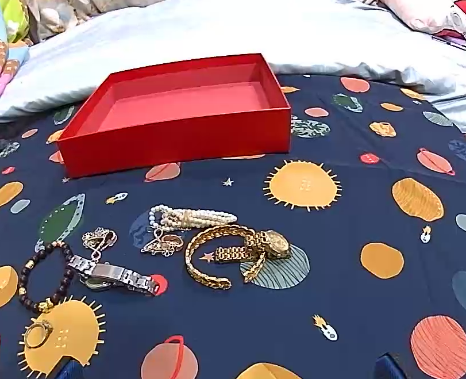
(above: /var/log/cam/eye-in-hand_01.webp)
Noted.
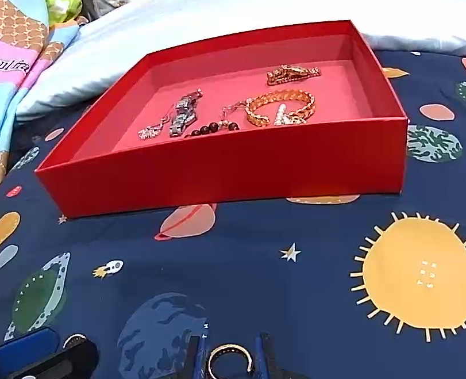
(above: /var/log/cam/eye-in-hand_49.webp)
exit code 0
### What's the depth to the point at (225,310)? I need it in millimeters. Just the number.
164

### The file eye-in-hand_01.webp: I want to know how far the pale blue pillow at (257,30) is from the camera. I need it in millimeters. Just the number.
757

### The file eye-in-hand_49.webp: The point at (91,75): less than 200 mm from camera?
No

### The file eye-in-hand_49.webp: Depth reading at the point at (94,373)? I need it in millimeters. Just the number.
151

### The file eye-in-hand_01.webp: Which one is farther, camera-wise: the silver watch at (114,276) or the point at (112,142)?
point at (112,142)

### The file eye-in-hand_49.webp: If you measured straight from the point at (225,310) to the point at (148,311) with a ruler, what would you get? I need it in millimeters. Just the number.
42

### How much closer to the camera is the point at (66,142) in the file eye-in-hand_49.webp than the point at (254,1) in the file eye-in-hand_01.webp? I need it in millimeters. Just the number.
809

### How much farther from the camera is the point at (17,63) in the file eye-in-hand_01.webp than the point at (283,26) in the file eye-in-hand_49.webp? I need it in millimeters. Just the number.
388

